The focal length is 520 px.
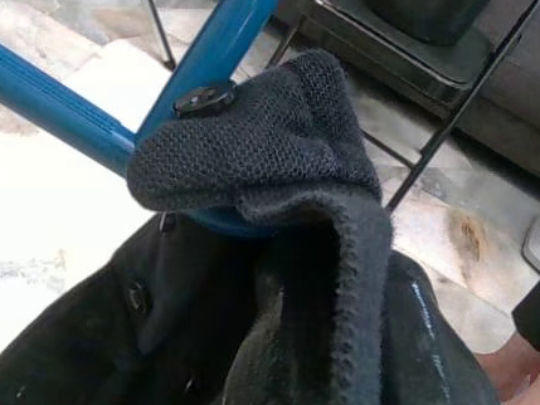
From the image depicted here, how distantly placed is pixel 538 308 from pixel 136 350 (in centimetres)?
88.2

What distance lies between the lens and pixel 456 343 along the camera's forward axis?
68 mm

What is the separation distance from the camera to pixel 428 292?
7.6 cm

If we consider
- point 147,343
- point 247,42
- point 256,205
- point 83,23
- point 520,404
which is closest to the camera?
point 256,205

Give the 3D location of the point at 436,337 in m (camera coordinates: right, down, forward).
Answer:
(0.022, 0.018, 0.065)

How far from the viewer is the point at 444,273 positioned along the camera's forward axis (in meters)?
1.306

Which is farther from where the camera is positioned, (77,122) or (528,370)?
(528,370)

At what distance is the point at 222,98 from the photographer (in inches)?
3.17

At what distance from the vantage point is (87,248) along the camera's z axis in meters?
0.946

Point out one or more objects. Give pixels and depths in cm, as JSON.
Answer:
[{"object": "button", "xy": [205, 99], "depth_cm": 8.3}]

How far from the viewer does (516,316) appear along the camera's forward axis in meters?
0.899

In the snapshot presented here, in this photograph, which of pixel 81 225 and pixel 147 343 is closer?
pixel 147 343

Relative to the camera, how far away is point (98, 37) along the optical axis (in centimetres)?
136.7

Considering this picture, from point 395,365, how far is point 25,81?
8.7 cm

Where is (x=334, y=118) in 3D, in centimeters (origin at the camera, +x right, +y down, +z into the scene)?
(1.0, -1.3, 7.7)

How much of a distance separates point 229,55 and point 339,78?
2.3cm

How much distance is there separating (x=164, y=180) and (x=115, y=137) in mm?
45

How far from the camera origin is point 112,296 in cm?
13.1
